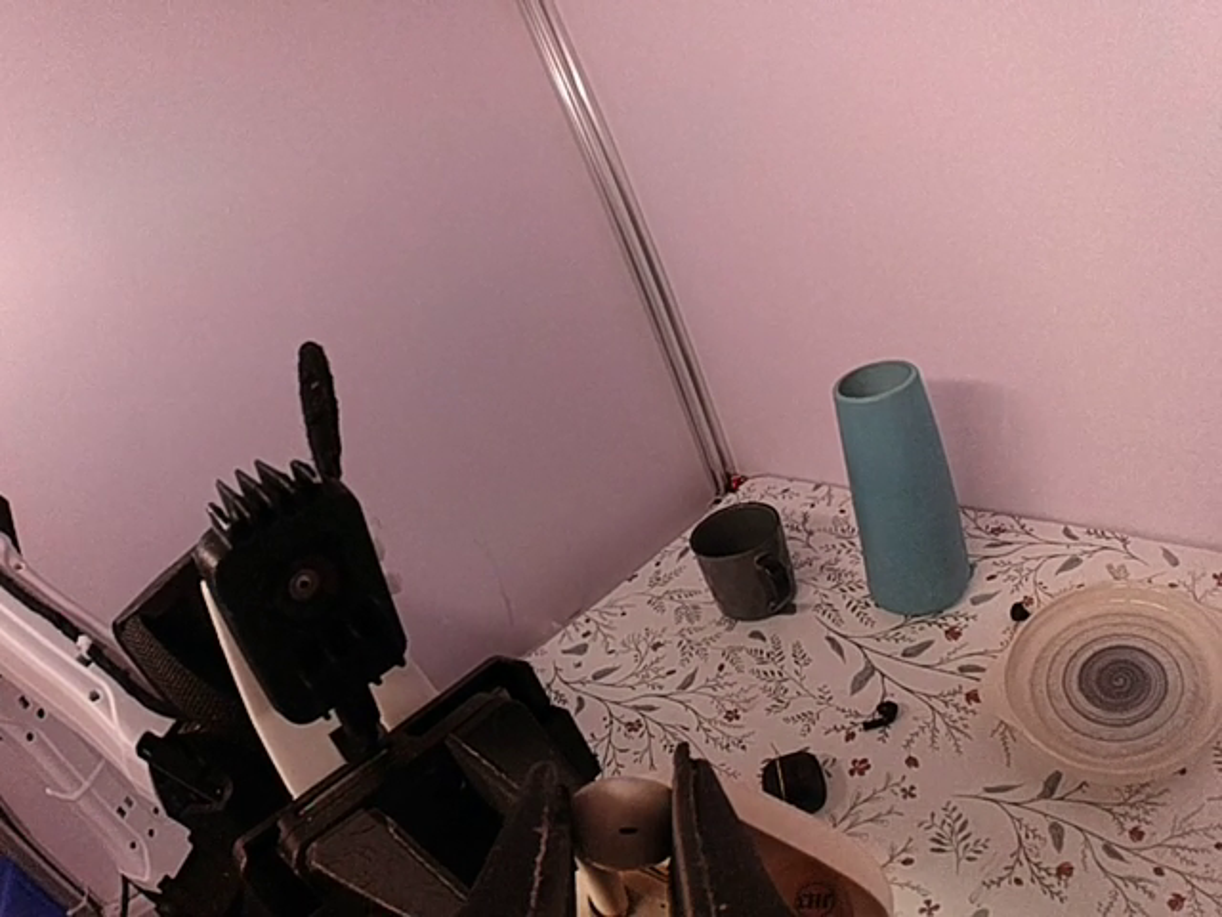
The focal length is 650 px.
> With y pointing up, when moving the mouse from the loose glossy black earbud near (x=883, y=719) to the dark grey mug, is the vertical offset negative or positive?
positive
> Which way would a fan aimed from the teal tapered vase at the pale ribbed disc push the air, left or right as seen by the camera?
right
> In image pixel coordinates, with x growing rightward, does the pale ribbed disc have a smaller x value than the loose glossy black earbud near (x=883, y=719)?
no
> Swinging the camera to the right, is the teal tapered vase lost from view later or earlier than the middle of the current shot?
later
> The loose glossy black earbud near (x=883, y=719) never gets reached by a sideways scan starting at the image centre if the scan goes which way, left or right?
left
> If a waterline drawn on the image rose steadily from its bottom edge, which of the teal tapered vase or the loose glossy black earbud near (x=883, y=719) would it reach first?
the loose glossy black earbud
